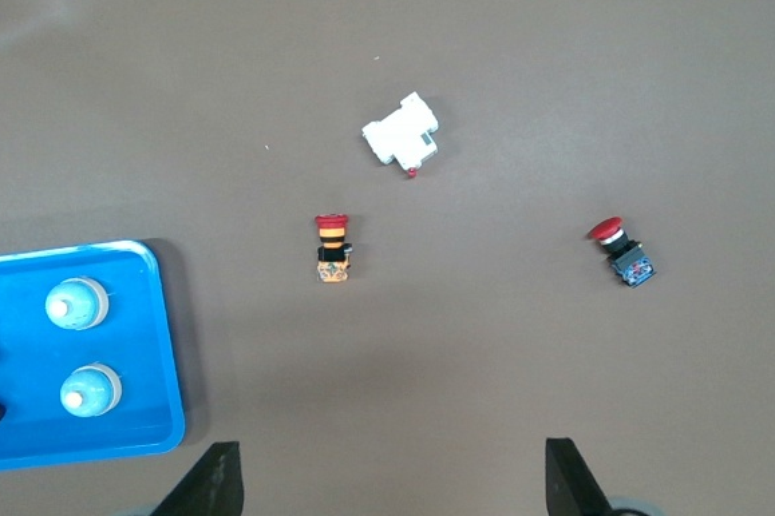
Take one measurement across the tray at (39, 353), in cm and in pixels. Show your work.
Real size: about 26.2 cm
Edges: (69, 247), (92, 460)
Size in the image = sqrt((92 - 69)^2 + (460 - 247)^2) = 214 px
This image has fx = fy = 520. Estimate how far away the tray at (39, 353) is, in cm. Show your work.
Depth = focal length * real size / size in the image = 520 * 26.2 / 214 = 63.7 cm
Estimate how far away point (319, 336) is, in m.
0.636
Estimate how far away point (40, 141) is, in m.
0.626
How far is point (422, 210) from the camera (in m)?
0.616
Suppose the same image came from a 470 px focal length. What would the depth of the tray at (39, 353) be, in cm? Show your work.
Depth = focal length * real size / size in the image = 470 * 26.2 / 214 = 57.5 cm
